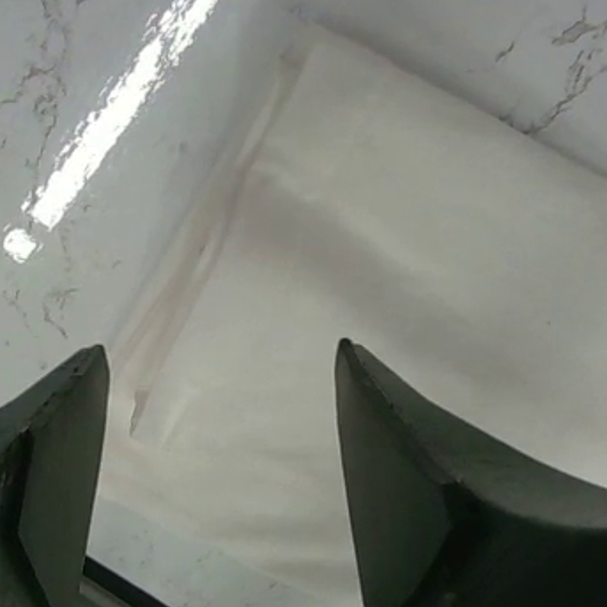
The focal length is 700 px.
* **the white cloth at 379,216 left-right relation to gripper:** right
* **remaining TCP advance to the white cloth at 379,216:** 0.089 meters
